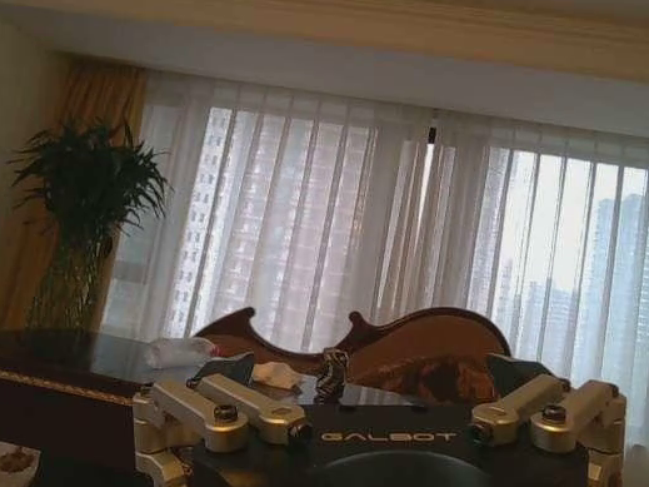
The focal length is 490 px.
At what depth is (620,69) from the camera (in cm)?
217.1

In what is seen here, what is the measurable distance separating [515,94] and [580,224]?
39.42 inches

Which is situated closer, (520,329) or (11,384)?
(11,384)

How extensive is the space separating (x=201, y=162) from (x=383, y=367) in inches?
76.00

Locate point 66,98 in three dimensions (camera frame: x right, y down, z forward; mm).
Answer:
(-1731, -979, 3382)

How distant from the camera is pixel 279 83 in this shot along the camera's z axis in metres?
3.104

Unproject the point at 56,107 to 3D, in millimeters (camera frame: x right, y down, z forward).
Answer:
(-1790, -915, 3368)

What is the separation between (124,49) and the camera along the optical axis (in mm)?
3025

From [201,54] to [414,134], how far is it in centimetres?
139.5

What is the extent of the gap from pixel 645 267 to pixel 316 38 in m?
2.373

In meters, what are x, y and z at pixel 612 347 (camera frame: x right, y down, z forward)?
(1.746, 0.631, 2.859)

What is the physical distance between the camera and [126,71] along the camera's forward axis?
132.68 inches

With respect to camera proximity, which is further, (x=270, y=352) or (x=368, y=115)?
(x=368, y=115)

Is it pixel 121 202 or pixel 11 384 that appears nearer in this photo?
pixel 11 384

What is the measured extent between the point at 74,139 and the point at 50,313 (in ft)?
2.968

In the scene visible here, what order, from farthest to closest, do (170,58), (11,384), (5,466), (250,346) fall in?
(170,58) > (250,346) > (5,466) > (11,384)

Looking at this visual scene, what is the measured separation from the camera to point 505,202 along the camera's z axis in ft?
10.128

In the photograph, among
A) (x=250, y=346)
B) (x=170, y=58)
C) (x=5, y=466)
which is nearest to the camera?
(x=5, y=466)

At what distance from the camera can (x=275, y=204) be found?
325.1 centimetres

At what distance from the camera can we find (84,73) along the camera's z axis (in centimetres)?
338.7

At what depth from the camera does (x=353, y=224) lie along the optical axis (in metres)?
3.168

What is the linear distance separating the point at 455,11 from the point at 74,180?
205.5cm

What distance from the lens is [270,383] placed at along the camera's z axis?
105.9cm
